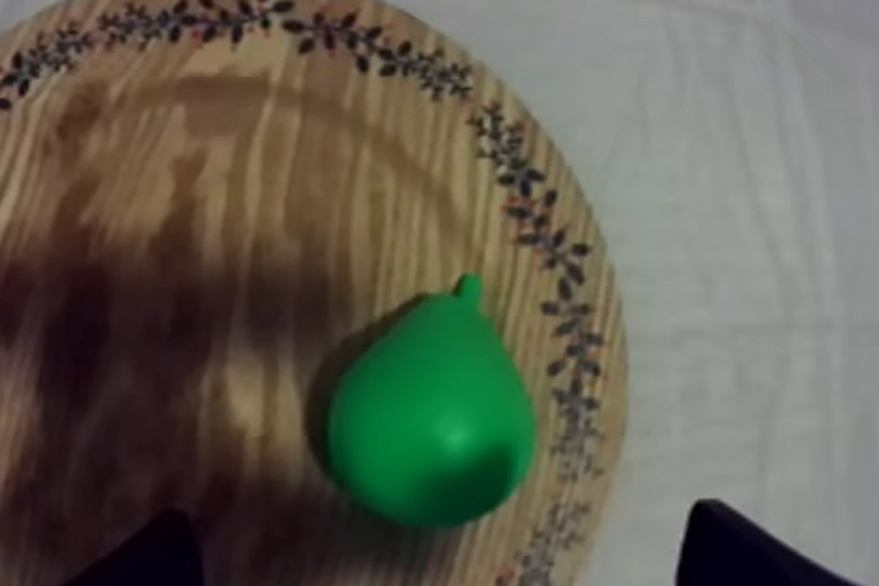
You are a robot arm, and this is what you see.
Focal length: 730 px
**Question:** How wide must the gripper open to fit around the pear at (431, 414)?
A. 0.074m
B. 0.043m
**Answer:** A.

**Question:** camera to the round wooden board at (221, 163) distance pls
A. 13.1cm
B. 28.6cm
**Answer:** B.

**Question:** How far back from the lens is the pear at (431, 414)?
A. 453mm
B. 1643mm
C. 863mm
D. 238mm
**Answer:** D.

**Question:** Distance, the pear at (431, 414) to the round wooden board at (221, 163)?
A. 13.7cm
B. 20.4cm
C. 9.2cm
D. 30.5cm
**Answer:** A.

